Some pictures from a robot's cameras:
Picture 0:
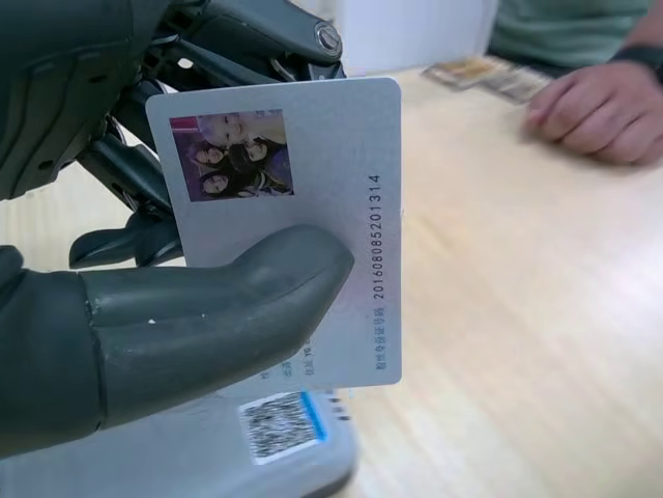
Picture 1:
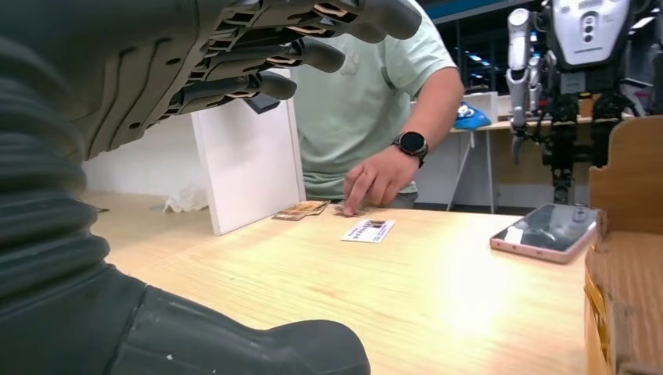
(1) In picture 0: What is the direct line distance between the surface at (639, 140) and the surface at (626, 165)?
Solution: 0.023 m
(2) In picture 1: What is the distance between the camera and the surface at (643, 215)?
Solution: 0.172 m
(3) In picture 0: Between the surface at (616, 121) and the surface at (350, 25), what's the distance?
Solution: 0.245 m
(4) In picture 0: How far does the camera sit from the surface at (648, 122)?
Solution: 0.378 m
